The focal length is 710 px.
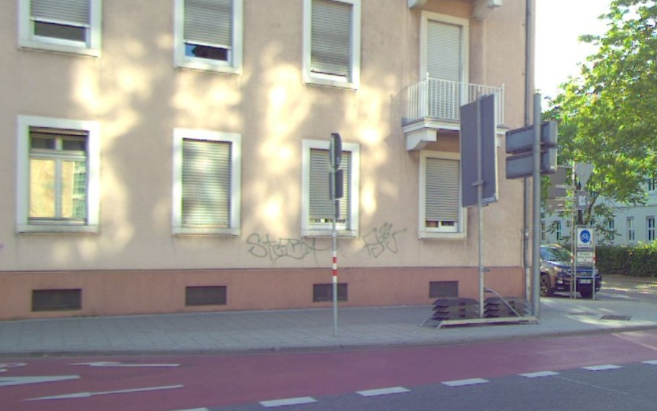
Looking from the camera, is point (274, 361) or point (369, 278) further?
point (369, 278)

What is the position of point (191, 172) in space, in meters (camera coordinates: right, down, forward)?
(-2.85, -0.66, 15.86)

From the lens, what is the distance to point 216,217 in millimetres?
16074

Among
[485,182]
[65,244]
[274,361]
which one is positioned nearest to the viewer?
[274,361]

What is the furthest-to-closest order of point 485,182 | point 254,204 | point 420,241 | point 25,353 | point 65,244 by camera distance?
point 420,241 > point 254,204 > point 65,244 > point 485,182 > point 25,353

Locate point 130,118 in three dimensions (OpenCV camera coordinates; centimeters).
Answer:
(-395, -168, 1536)

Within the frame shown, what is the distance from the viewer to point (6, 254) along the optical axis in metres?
14.5

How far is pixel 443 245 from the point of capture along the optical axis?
17827 mm

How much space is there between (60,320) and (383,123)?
8.22 m

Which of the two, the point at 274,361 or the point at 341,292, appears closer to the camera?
the point at 274,361

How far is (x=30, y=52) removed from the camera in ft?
48.5

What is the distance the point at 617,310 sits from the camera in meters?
14.7

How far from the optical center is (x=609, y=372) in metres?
7.36

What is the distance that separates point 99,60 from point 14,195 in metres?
3.01

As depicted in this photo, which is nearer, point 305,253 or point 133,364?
point 133,364

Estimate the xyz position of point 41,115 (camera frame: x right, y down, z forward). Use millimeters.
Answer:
(-5423, -1634, 14788)

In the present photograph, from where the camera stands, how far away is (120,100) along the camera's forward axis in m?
15.3

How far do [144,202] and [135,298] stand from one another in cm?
190

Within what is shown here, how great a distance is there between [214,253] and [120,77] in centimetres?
390

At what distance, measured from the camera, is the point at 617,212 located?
5748cm

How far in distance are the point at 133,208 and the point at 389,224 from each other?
5808mm

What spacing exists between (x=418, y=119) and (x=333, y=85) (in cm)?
215

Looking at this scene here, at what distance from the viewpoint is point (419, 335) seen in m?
11.0
